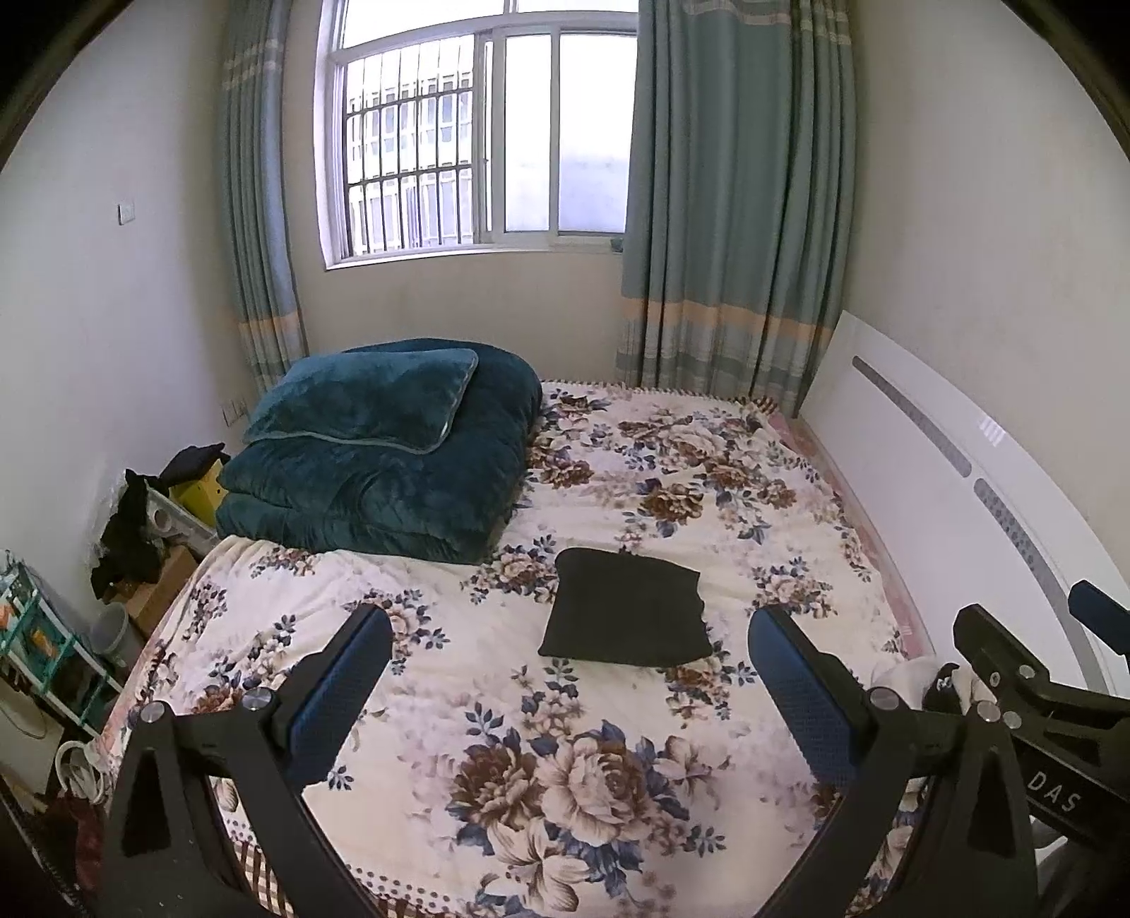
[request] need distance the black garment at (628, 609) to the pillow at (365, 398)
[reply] Looks like 33.7 inches.
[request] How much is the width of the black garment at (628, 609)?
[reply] Best guess: 11.8 inches.
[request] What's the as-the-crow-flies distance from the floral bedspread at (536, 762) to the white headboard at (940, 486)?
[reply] Somewhere around 44.0 inches.
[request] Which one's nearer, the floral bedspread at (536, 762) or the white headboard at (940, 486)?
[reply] The floral bedspread is the nearer one.
